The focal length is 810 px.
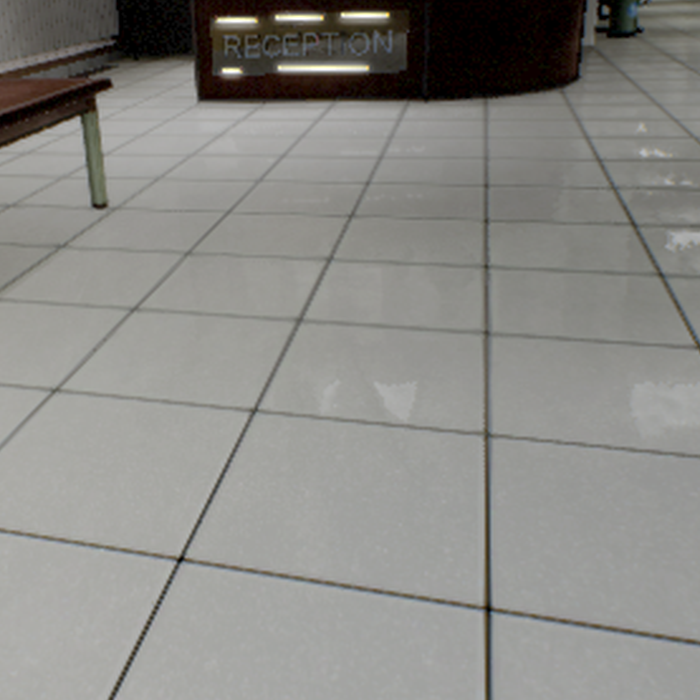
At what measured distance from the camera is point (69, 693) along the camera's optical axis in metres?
1.14

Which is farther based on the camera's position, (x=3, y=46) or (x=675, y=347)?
(x=3, y=46)

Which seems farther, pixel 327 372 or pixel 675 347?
pixel 675 347

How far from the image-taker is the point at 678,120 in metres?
4.73

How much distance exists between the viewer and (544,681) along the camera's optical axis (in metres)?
1.22

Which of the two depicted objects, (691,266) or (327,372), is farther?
(691,266)

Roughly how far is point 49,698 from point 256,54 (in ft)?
16.4

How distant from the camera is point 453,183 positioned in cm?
359

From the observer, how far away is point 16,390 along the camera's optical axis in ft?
6.21

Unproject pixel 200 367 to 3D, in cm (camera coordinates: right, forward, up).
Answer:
(-39, 202, -4)

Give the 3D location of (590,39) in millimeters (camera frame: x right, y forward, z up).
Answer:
(2319, 8240, 3118)

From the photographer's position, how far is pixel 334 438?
1.74 meters

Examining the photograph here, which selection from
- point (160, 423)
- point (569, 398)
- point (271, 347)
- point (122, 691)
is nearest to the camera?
point (122, 691)

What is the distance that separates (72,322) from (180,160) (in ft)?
6.69

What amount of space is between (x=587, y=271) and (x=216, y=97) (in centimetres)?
378

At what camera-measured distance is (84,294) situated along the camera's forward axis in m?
2.44

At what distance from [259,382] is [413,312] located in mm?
581

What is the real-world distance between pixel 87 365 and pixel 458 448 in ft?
3.11

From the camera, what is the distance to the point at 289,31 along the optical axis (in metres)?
5.33

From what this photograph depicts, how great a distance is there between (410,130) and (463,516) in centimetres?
349

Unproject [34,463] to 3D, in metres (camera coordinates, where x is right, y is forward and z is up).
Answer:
(-0.66, 1.62, -0.23)

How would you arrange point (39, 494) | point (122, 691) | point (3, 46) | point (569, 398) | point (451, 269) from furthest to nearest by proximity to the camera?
1. point (3, 46)
2. point (451, 269)
3. point (569, 398)
4. point (39, 494)
5. point (122, 691)

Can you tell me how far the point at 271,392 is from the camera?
191cm
